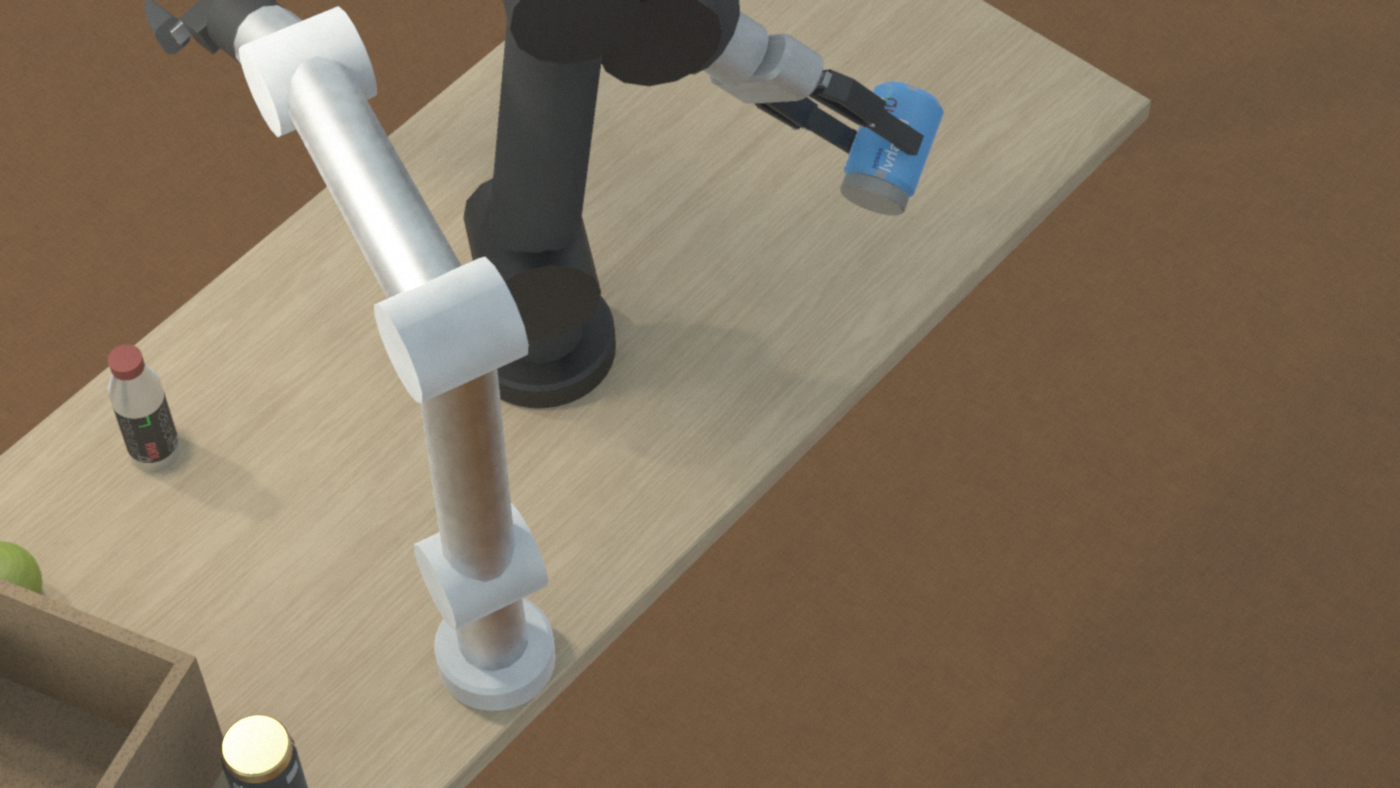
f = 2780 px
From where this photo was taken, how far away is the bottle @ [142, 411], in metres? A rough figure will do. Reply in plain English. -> In camera coordinates, the bottle @ [142, 411] has a depth of 2.5 meters.
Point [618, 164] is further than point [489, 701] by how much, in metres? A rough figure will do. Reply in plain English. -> Point [618, 164] sits deeper in the scene than point [489, 701], by 0.4 meters.
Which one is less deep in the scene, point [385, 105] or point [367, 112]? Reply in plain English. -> Between point [367, 112] and point [385, 105], the nearer to the camera turns out to be point [367, 112].
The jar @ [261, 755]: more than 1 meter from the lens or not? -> yes
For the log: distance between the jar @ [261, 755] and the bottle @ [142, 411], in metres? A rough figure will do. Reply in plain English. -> The direct distance between the jar @ [261, 755] and the bottle @ [142, 411] works out to 0.4 meters.
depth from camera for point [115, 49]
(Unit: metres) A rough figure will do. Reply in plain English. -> Relative to the camera, point [115, 49] sits at a depth of 4.1 meters.
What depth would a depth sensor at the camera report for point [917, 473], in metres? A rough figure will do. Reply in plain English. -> Seen from the camera, point [917, 473] lies at a depth of 3.6 meters.
